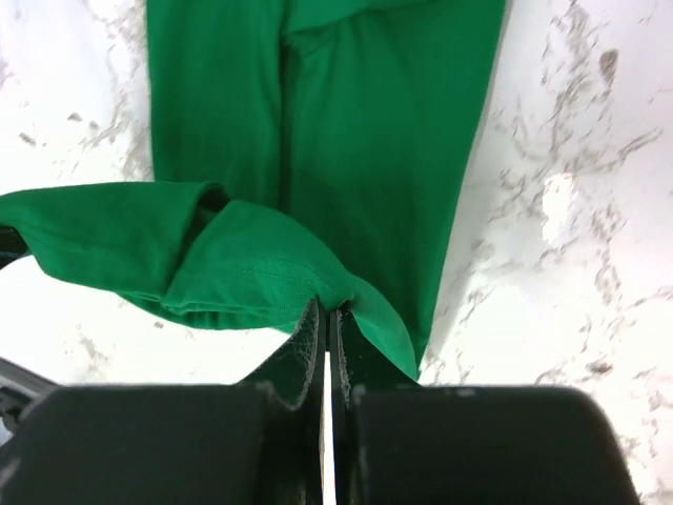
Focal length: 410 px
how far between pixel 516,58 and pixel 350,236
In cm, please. 12.9cm
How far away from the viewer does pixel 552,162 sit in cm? 21.0cm
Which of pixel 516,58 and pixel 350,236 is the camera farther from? pixel 350,236
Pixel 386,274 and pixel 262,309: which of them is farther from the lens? pixel 386,274
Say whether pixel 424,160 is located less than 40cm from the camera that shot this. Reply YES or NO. YES
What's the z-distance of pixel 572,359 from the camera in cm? 24.1cm
